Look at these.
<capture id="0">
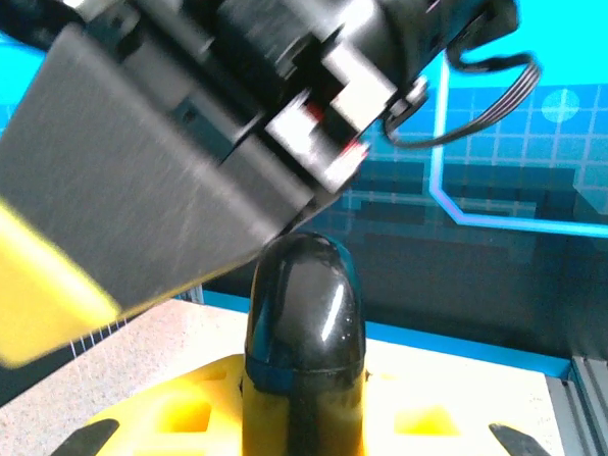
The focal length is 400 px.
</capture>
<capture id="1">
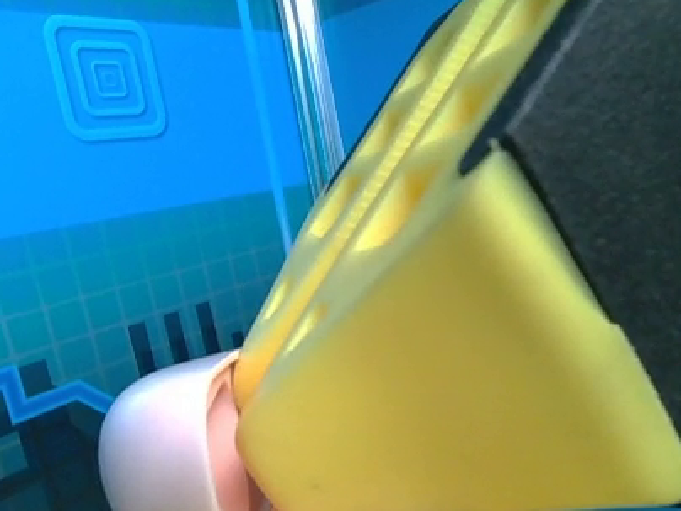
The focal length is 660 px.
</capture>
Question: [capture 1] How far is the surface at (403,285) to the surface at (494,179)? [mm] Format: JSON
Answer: {"value_mm": 11}

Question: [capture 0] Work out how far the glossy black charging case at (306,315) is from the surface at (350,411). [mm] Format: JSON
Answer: {"value_mm": 17}

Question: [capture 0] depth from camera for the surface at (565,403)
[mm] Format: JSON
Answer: {"value_mm": 531}

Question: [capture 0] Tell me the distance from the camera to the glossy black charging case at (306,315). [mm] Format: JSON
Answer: {"value_mm": 63}

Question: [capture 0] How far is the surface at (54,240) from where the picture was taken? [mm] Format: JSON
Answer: {"value_mm": 72}

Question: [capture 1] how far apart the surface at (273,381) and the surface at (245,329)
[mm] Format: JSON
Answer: {"value_mm": 719}

